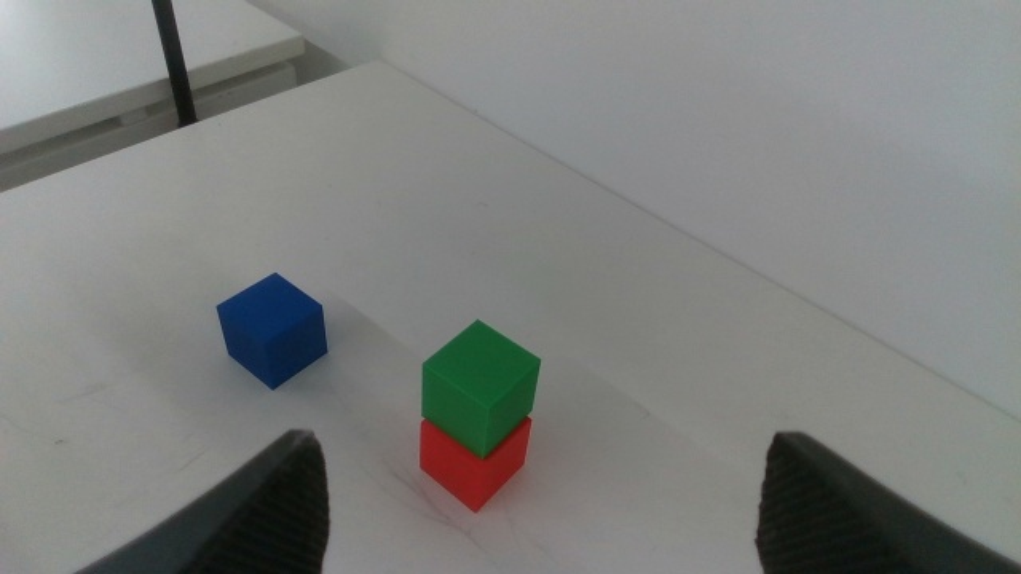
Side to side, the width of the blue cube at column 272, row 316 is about 7 centimetres.
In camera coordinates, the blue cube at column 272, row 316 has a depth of 50 centimetres.
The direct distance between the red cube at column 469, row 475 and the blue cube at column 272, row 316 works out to 18 centimetres.
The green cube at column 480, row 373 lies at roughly 41 centimetres from the camera.
